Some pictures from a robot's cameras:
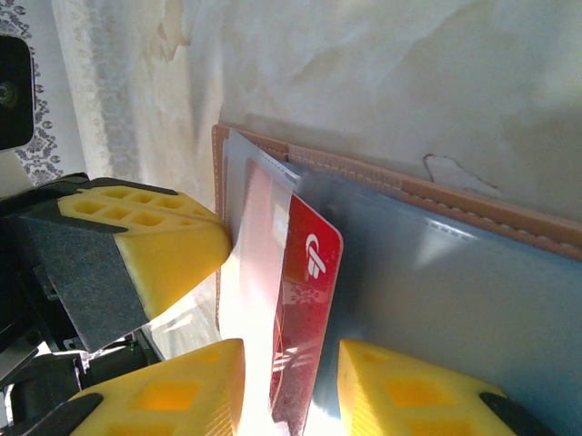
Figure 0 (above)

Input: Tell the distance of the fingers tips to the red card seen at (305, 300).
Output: 0.6 inches
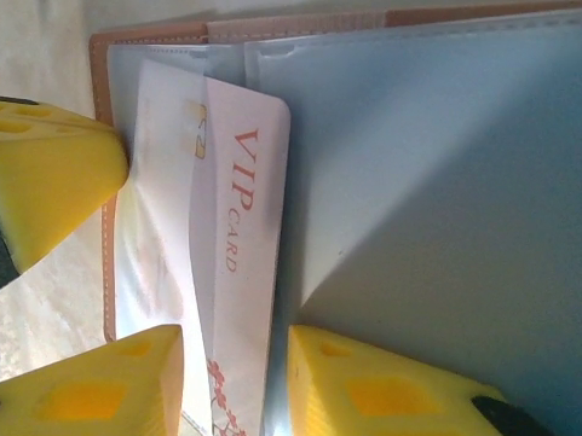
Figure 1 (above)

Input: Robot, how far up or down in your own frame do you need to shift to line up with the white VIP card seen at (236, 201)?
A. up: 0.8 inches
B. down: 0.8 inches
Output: A. up: 0.8 inches
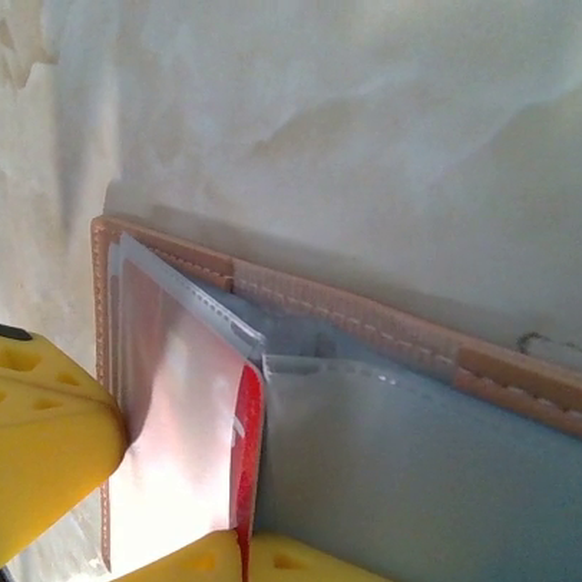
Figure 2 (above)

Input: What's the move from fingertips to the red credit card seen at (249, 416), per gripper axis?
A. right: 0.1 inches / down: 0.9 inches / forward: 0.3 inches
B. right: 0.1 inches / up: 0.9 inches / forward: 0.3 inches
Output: B. right: 0.1 inches / up: 0.9 inches / forward: 0.3 inches
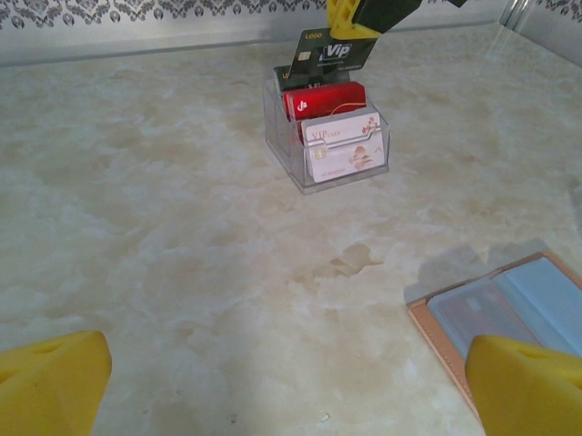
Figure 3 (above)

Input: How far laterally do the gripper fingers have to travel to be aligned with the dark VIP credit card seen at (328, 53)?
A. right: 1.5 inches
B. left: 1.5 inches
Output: A. right: 1.5 inches
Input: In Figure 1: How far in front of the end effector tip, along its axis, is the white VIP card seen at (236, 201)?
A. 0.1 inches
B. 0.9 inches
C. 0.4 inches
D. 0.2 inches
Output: B. 0.9 inches
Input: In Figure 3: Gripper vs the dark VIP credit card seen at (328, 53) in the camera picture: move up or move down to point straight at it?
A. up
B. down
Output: A. up
